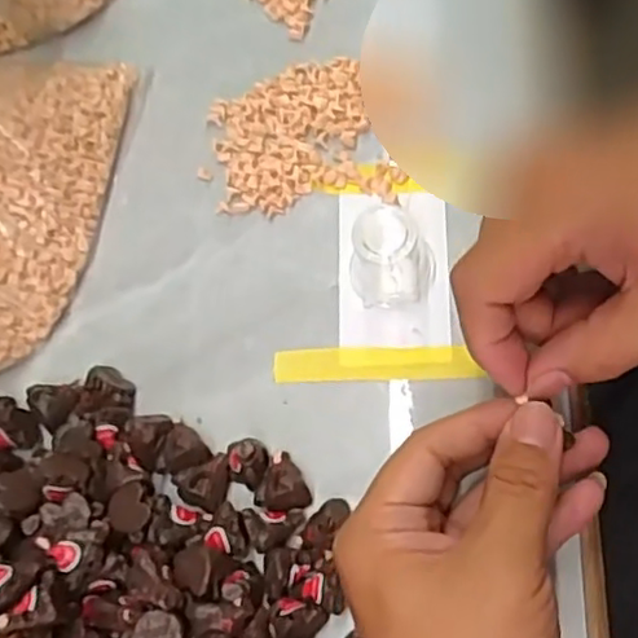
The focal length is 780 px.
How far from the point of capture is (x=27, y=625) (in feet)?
0.973

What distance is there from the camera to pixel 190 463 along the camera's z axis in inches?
13.12

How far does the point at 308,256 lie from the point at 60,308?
0.114 m

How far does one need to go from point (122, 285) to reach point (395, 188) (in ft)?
0.441

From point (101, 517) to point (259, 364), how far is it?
9.0 cm

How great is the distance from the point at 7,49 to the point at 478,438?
319mm

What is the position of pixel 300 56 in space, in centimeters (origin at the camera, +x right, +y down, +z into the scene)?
(-0.6, -13.2, 40.9)

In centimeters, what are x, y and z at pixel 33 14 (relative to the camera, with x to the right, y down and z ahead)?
(-13.9, -15.1, 42.5)

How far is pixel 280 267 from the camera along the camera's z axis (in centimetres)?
37.1

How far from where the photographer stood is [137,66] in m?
0.414

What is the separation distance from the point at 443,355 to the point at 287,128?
5.31 inches

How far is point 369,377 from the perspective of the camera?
34.4cm

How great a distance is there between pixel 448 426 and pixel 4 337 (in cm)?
20.7

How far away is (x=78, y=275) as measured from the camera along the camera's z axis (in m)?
0.377

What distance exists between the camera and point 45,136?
386 millimetres

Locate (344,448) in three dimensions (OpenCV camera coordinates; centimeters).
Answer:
(1.3, 5.7, 33.8)

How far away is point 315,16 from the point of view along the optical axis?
16.23 inches

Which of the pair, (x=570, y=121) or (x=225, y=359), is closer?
(x=570, y=121)

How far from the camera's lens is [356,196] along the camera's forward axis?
0.374m
